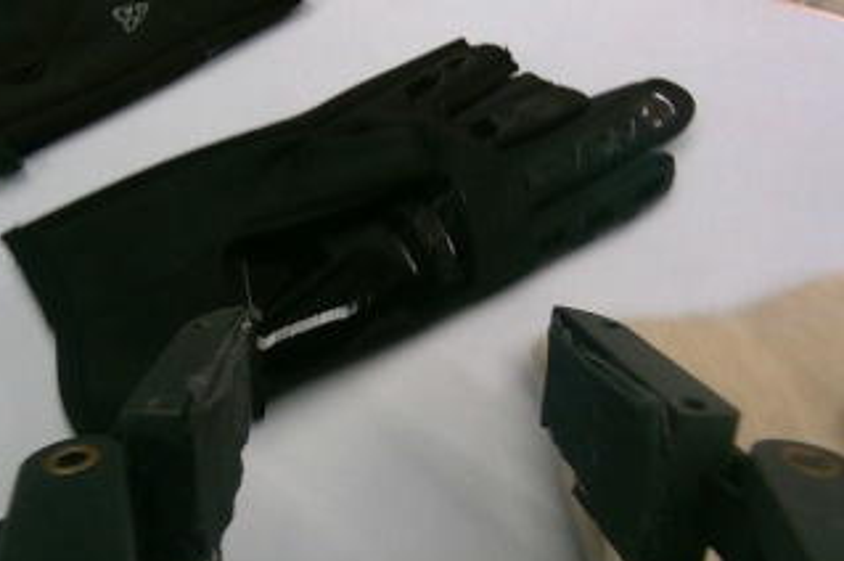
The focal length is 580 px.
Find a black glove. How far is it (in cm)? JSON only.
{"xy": [363, 215], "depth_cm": 16.9}
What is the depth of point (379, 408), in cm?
15.9
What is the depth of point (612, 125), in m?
0.18
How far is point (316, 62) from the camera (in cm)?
23.5
